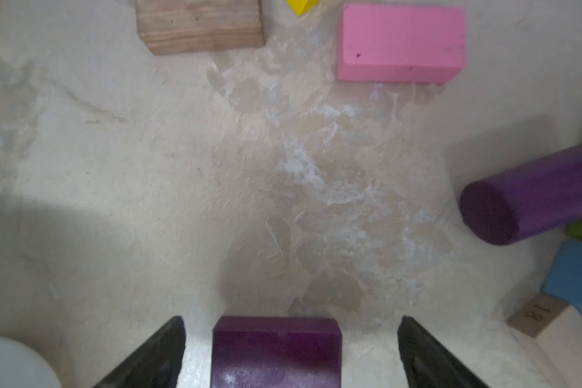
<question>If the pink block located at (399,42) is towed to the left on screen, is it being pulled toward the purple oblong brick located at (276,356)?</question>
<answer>yes</answer>
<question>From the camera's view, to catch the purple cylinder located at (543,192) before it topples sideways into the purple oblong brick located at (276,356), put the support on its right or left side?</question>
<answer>left</answer>
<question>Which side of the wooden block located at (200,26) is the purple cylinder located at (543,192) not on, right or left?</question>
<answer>left</answer>
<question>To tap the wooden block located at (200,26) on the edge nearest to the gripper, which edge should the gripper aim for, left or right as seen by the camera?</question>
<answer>right</answer>
